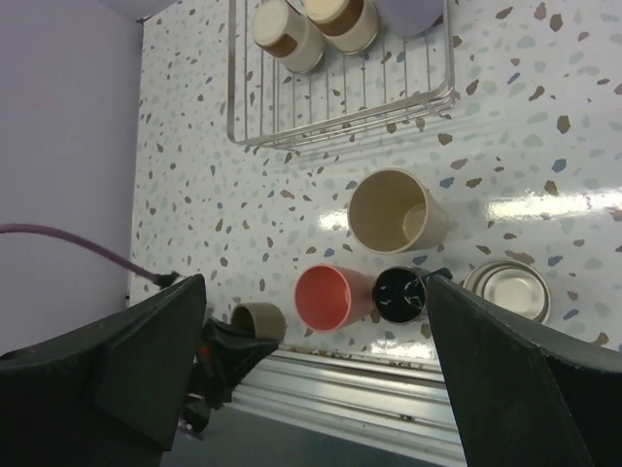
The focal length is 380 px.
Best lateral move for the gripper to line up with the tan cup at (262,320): left.
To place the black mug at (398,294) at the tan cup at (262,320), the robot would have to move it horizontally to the left in the image.
